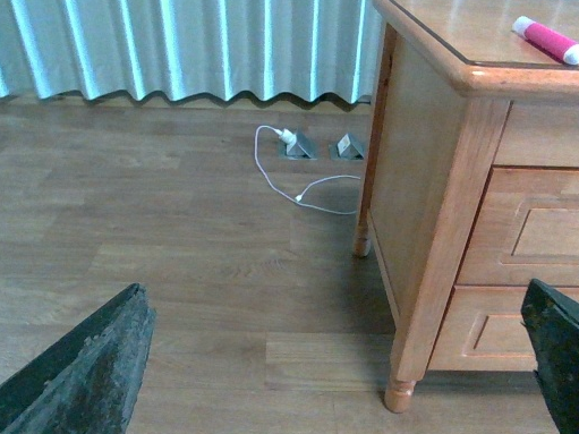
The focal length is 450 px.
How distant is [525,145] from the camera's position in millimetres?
403

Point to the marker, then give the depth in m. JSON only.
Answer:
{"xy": [547, 41], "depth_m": 0.392}

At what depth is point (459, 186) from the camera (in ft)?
1.397

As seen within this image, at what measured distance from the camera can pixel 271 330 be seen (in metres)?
0.798

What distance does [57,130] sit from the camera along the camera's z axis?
144.0 cm

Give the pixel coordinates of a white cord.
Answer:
(299,198)

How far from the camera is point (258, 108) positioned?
5.482ft

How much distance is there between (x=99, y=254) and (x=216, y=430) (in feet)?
1.594

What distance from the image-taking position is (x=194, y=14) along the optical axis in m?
1.471

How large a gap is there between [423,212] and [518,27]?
21.2 cm

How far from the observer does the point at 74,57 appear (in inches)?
59.67

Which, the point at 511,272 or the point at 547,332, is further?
the point at 511,272

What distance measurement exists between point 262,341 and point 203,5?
115.3 cm

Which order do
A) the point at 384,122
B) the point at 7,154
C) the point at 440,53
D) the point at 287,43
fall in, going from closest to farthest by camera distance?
the point at 440,53 → the point at 384,122 → the point at 7,154 → the point at 287,43

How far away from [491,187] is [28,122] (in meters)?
1.518

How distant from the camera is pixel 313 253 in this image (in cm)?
98.0

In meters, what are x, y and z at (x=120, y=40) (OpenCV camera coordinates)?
(-0.565, -0.591, 1.494)

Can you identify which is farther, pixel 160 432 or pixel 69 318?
pixel 69 318

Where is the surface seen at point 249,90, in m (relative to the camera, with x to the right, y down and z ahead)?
(-0.145, -0.465, 1.649)
